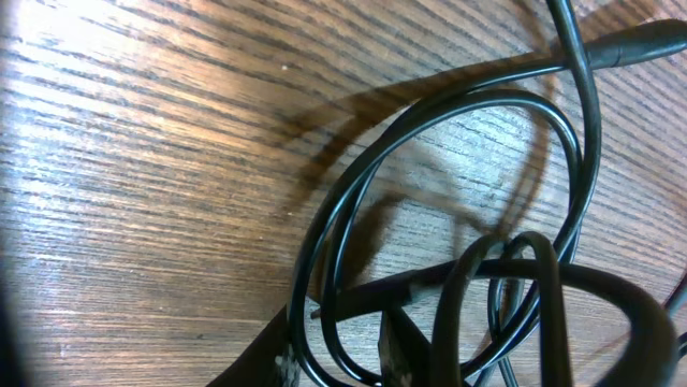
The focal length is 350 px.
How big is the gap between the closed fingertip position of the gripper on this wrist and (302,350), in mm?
14

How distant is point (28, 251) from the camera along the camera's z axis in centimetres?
6.7

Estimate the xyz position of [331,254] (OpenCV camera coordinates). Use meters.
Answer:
(-0.003, 0.015, 0.086)

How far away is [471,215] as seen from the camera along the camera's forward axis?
0.323 ft

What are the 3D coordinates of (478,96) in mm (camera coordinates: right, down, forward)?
(30, -22, 77)

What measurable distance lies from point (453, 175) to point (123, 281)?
0.268 feet

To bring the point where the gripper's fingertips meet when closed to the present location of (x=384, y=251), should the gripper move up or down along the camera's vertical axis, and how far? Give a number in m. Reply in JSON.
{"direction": "up", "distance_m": 0.018}

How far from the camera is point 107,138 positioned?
0.061 metres

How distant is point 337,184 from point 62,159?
0.051 meters

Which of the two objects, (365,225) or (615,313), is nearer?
(365,225)

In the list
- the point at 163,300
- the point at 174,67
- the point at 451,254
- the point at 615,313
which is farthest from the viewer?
the point at 615,313

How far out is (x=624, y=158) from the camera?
0.348 feet

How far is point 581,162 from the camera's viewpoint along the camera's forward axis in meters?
0.095

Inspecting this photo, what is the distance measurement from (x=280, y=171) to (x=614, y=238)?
0.415 ft

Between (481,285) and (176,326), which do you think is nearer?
(176,326)

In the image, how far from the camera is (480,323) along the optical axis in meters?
0.127

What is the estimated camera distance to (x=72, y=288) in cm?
7.4

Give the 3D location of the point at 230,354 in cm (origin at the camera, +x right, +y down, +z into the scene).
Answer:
(-3.2, 4.5, 9.8)

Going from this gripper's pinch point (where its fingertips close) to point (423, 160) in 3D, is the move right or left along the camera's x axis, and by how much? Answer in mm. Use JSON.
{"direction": "right", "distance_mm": 20}

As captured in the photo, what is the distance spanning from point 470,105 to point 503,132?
17 mm

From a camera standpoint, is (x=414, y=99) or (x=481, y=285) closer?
(x=414, y=99)

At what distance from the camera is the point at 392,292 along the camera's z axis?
0.299ft

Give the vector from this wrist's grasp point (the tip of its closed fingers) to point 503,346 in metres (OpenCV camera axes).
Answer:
(0.056, 0.018, 0.023)

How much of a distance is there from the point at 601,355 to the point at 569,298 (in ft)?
0.234

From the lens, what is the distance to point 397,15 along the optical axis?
0.066m

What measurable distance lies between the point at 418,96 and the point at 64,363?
0.341ft

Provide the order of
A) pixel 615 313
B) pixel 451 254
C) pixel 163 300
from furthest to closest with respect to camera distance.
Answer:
pixel 615 313 > pixel 451 254 > pixel 163 300
